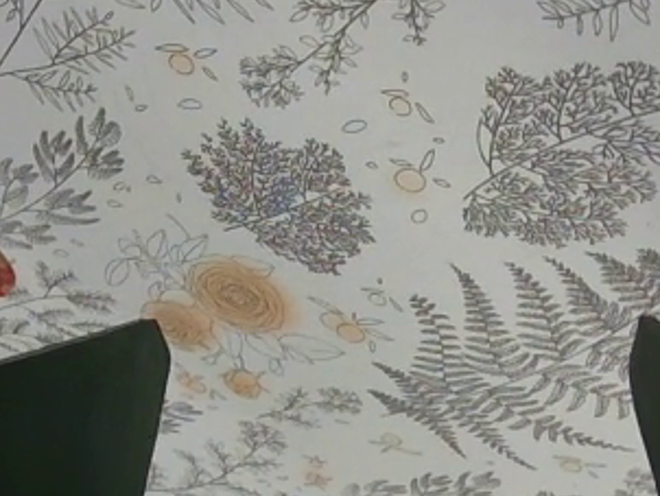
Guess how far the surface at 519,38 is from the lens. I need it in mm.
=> 200
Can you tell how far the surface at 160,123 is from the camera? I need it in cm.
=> 26.6
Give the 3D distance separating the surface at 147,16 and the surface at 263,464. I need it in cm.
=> 23.7
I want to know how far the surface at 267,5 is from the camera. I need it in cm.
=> 22.0
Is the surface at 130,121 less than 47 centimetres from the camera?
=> Yes.
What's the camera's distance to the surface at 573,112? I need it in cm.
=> 20.9
